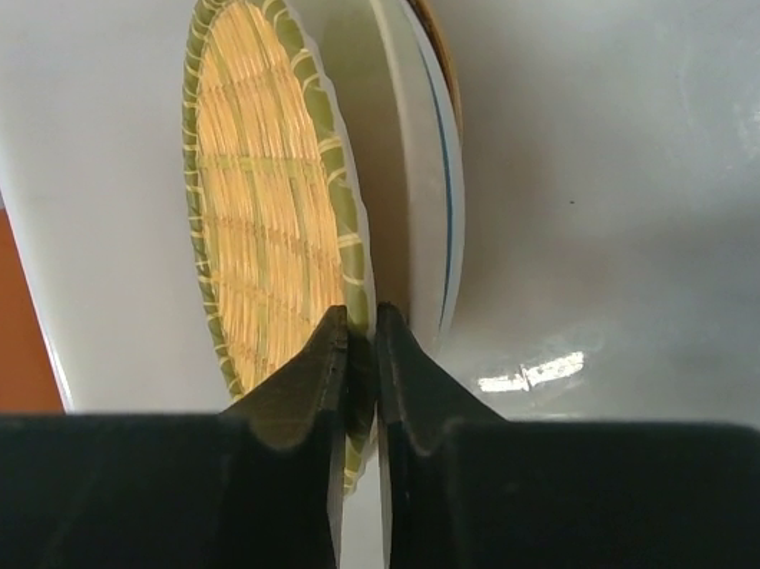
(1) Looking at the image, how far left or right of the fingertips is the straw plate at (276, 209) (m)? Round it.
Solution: 0.03m left or so.
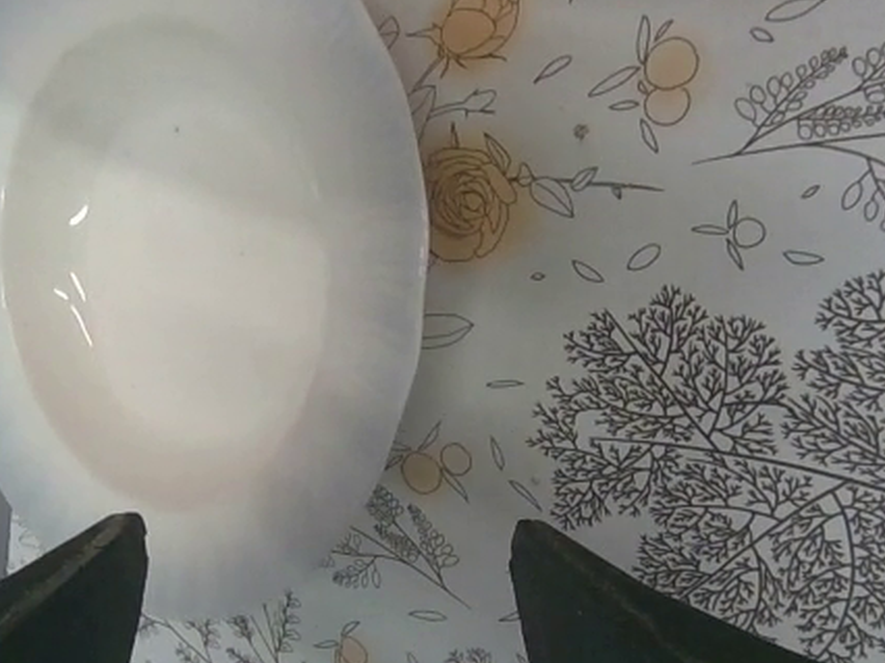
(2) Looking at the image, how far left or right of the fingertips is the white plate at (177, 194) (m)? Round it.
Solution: 0.04m left or so.
